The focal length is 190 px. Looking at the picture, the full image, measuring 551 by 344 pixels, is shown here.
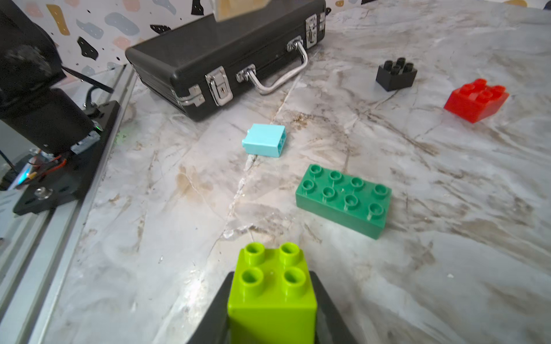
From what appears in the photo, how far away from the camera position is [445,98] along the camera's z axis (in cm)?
22.5

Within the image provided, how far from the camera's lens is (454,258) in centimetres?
12.7

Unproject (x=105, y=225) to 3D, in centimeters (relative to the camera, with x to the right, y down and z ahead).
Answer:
(-16.1, 4.7, 18.1)

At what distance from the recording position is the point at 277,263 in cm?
8.5

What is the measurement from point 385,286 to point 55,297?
0.239 metres

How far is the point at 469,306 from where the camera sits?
0.112m

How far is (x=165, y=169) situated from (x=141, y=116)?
0.472 feet

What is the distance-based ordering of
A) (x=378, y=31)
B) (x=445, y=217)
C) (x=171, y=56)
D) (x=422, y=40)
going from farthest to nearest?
(x=378, y=31) > (x=422, y=40) > (x=171, y=56) > (x=445, y=217)

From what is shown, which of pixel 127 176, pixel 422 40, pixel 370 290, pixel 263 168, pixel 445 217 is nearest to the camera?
pixel 370 290

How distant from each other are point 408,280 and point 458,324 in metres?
0.027

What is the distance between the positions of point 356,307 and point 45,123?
34.7cm

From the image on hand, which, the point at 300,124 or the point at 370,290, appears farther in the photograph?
the point at 300,124

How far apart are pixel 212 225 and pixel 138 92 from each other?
13.13 inches

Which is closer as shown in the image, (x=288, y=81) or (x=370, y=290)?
(x=370, y=290)

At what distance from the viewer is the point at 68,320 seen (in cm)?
13.5

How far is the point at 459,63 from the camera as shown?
26.5 cm

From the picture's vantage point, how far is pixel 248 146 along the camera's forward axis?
0.667ft

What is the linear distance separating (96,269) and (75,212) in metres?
0.082

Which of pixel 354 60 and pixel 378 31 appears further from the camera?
pixel 378 31

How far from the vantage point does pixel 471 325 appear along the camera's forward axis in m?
0.107

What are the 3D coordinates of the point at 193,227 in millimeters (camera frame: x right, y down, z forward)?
(-71, 45, 167)

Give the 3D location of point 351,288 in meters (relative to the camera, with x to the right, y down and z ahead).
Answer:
(0.048, 0.068, 0.124)

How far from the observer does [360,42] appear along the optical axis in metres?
0.353
